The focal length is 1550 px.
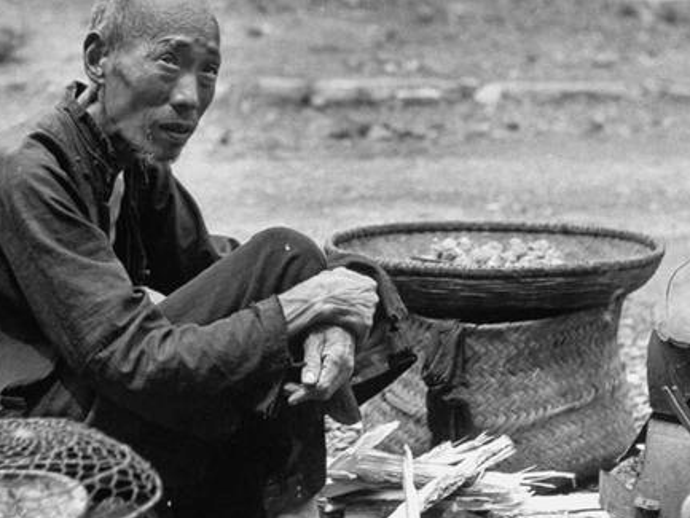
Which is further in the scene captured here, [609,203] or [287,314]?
[609,203]

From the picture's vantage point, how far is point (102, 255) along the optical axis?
332 centimetres

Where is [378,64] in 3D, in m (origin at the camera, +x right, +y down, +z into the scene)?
(0.27, -1.56, 12.40)

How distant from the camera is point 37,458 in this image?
295 centimetres

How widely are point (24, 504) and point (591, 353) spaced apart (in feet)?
7.41

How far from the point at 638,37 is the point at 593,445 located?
9.26 m

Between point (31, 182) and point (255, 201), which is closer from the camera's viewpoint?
point (31, 182)

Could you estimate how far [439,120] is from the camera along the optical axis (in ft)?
37.4

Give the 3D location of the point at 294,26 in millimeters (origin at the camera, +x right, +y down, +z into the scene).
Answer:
(-439, -2005, 13304)

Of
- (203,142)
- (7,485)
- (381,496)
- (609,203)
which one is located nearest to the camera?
(7,485)

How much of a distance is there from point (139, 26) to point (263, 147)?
7424 mm

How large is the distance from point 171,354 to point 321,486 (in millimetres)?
544

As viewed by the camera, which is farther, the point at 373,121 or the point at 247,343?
the point at 373,121

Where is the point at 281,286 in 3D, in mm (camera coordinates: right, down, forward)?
(-144, 61, 3499)

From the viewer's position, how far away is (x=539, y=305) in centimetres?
455

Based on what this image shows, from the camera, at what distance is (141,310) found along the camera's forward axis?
327 cm

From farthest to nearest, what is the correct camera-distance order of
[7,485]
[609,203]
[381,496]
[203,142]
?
[203,142]
[609,203]
[381,496]
[7,485]

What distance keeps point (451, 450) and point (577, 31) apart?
31.5ft

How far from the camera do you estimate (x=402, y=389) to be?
4.81m

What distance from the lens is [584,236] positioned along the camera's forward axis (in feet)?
17.2

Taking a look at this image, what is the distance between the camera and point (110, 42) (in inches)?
139

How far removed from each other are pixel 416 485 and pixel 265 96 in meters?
7.69

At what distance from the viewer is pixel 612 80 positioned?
480 inches
